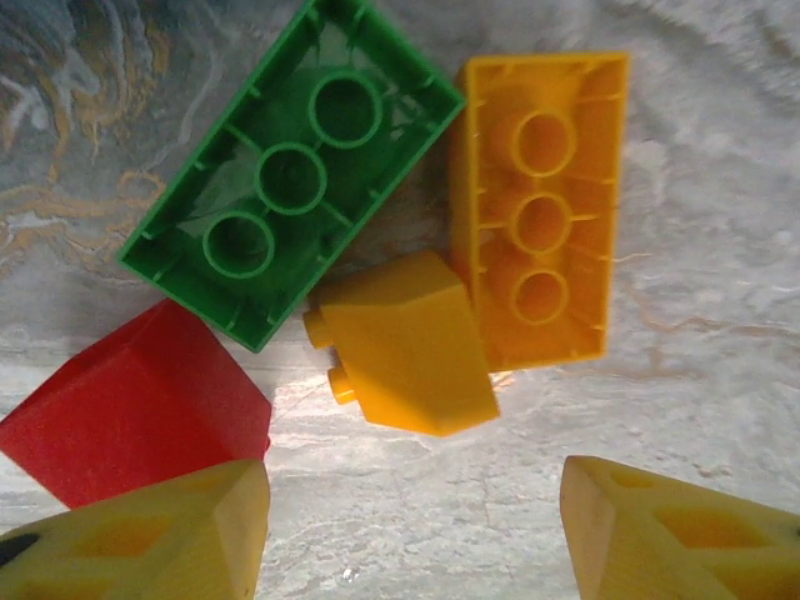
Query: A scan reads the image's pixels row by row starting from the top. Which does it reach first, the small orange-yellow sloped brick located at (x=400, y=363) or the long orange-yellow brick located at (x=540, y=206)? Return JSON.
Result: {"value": "the long orange-yellow brick"}
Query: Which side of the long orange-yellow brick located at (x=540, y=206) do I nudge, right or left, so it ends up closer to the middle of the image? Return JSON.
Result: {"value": "right"}
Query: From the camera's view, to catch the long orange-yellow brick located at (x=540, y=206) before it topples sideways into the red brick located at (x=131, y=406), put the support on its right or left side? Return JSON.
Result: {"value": "left"}
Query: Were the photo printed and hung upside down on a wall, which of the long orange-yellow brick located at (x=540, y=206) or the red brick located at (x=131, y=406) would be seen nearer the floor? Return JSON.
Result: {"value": "the long orange-yellow brick"}
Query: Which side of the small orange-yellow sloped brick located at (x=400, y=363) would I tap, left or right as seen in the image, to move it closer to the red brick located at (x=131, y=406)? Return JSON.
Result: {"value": "right"}
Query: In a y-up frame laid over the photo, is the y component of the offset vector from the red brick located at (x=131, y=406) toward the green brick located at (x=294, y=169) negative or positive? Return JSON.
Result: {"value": "positive"}
